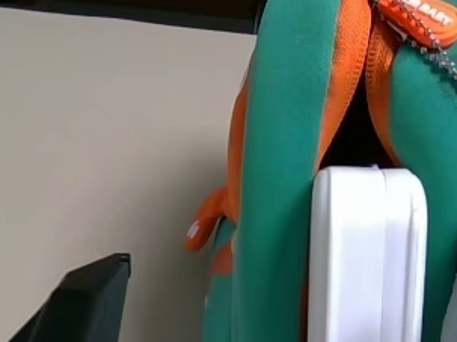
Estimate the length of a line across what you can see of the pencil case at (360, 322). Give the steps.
Real span ≈ 3.0 cm
Edge pixels: (308, 320), (421, 326)
Span in the image = √((421 − 308)² + (326 − 320)²) = 113 px
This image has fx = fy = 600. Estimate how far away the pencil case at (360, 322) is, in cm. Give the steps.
Distance from the camera = focal length × real span ÷ span in the image = 600 × 3.0 ÷ 113 = 15.9 cm
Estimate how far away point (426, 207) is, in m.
0.161
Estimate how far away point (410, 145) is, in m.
0.163
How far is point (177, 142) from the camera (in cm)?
47.3
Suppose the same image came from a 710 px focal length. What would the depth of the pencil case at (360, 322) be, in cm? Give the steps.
Distance from the camera = focal length × real span ÷ span in the image = 710 × 3.0 ÷ 113 = 18.8 cm
